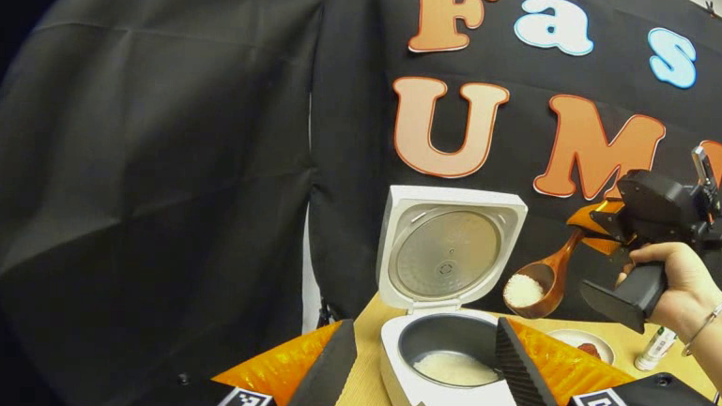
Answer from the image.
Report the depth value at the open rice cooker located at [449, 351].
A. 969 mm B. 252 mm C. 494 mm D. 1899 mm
C

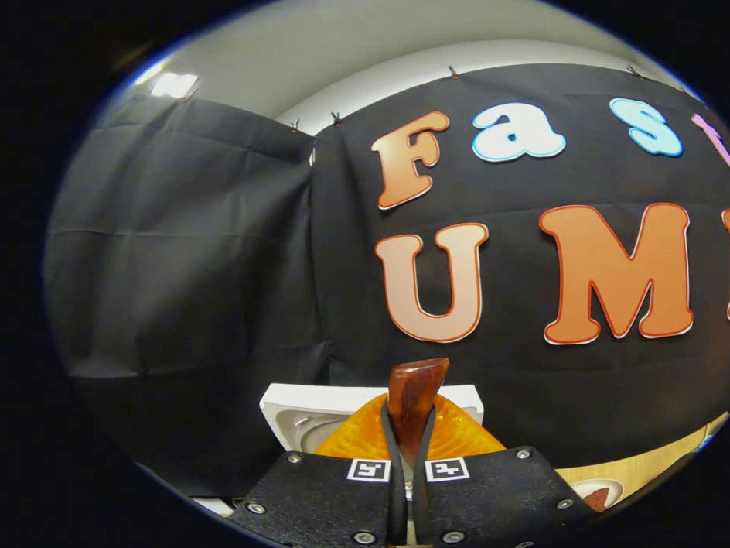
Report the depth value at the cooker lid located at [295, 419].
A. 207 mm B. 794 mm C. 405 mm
A

